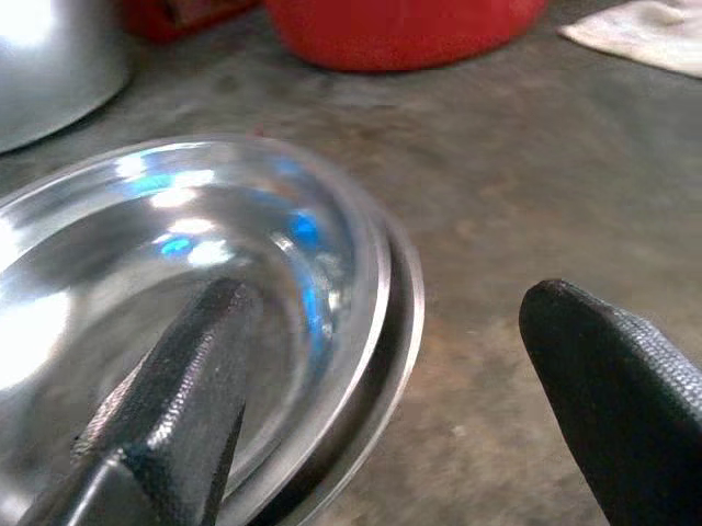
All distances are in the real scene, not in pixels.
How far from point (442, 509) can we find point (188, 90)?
343mm

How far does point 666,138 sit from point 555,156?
0.178 ft

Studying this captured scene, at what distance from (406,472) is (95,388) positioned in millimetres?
114

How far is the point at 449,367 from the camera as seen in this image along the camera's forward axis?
151 millimetres

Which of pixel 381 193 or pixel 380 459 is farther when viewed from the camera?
pixel 381 193

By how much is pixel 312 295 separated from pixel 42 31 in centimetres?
27.1

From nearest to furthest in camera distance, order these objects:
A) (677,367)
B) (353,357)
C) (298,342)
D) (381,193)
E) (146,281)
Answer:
(677,367) → (353,357) → (298,342) → (146,281) → (381,193)

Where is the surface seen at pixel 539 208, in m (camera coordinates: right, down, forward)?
(0.084, -0.023, 0.199)

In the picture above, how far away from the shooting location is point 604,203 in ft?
0.641

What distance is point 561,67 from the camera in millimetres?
290

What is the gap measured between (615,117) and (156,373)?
26.3 cm

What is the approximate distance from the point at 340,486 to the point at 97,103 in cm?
34.5

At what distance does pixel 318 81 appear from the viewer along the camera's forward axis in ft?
1.076

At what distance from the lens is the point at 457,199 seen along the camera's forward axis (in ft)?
0.696

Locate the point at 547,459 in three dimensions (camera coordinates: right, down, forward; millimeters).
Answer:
(56, 57, 126)

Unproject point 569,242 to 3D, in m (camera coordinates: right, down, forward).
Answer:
(0.090, -0.007, 0.183)

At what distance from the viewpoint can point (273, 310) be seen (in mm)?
171

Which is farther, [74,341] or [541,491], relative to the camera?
[74,341]

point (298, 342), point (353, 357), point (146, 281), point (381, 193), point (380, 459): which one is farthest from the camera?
point (381, 193)

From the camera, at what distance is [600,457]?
0.241 feet

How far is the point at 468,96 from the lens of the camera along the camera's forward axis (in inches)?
11.03

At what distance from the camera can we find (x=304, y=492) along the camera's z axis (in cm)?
9.8

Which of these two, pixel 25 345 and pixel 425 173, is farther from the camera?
pixel 425 173
